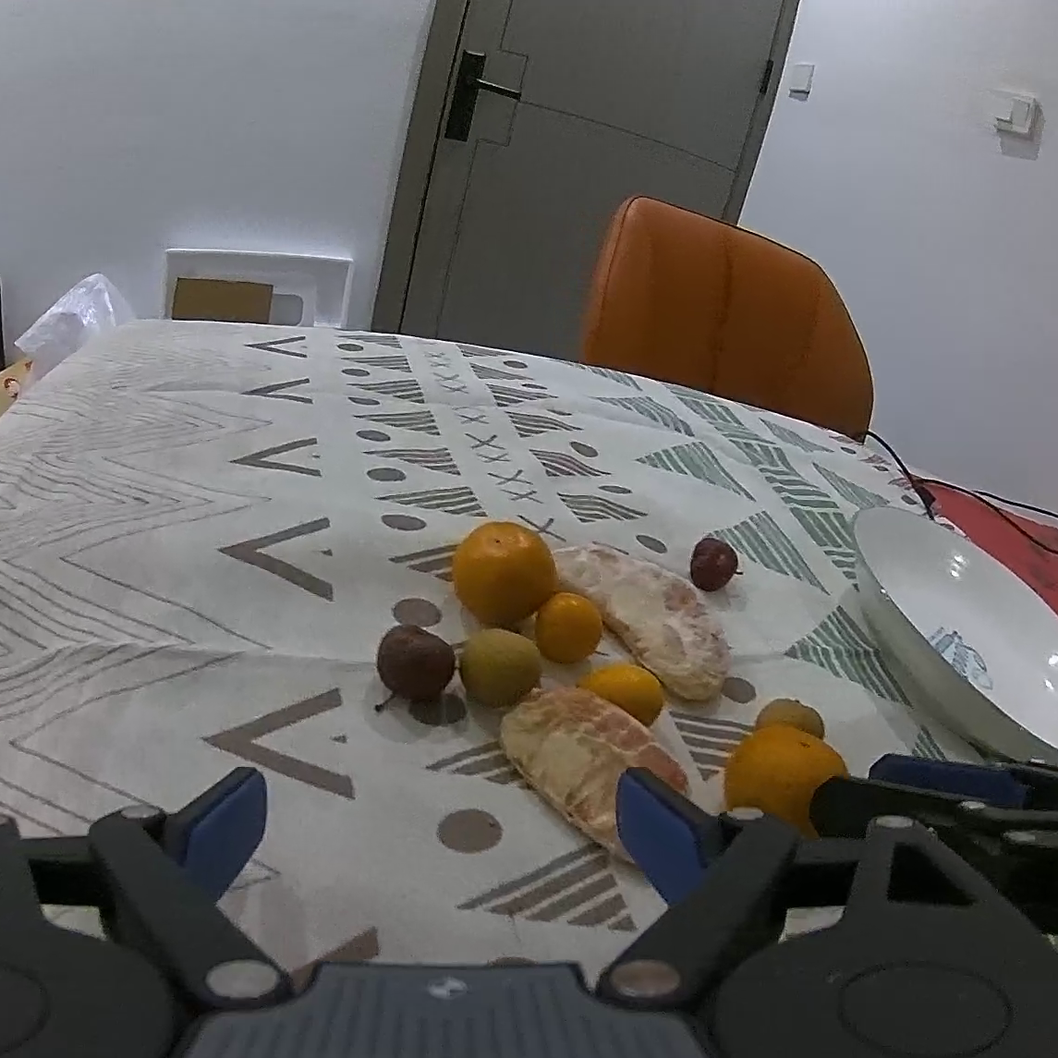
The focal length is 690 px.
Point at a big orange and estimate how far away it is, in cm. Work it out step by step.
Position in the image: (505, 576)
Opposite edges: (466, 536), (538, 607)
Size in pixels = sqrt((538 - 466)^2 + (607 - 536)^2) = 101 px
True size: about 3.7 cm
Depth = focal length * true size / size in pixels = 690 * 3.7 / 101 = 25.3 cm
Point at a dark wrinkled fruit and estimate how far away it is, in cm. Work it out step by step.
Position in the image: (418, 662)
Opposite edges: (377, 651), (451, 676)
Size in pixels = sqrt((451 - 377)^2 + (676 - 651)^2) = 78 px
True size: about 2.5 cm
Depth = focal length * true size / size in pixels = 690 * 2.5 / 78 = 22.1 cm
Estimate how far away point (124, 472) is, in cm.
29.4
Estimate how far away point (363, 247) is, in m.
1.51
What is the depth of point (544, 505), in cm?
32.7
